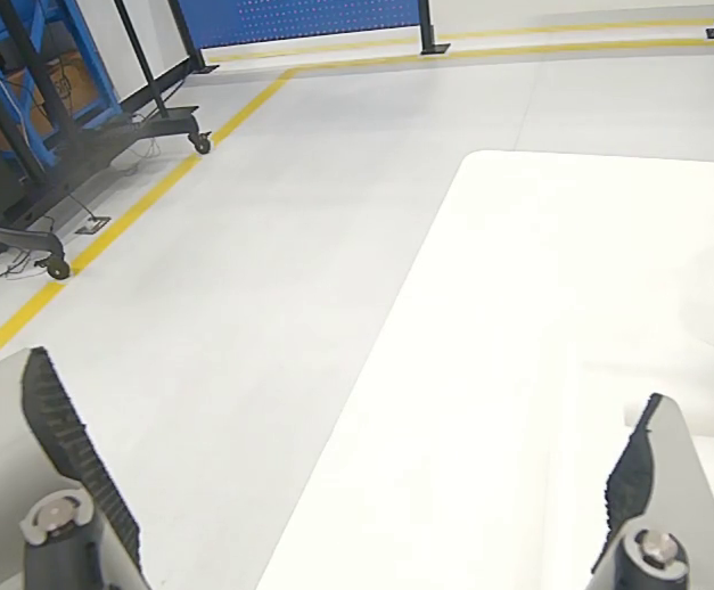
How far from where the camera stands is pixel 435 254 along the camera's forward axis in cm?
62.0

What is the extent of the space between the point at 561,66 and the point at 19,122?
8.096 feet

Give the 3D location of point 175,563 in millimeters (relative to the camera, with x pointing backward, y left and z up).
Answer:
(-1000, 355, -520)

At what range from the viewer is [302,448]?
117.4cm

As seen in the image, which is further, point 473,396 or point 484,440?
point 473,396

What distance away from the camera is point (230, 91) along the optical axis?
10.935ft

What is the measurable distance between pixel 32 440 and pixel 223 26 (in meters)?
3.96

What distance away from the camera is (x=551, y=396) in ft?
1.35

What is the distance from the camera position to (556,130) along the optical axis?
86.57 inches

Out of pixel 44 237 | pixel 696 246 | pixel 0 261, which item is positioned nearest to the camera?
pixel 696 246

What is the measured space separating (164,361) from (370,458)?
1215 millimetres

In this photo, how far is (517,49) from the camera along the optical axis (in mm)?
3025

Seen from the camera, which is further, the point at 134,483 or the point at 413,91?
the point at 413,91

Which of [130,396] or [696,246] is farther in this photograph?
[130,396]

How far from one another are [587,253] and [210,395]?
1035 mm

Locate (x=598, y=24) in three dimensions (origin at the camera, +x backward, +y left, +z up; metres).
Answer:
(-2.929, -1.242, 1.388)

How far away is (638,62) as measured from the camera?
260.0 cm

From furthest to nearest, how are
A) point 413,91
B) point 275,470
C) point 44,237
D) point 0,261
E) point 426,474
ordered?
point 413,91 > point 0,261 > point 44,237 > point 275,470 > point 426,474

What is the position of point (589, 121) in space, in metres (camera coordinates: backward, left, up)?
(-2.222, -0.918, 0.683)

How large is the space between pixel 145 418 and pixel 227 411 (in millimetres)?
219

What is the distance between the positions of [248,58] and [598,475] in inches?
152.67

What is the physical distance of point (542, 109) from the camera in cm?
236.6

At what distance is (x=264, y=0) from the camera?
11.127 ft
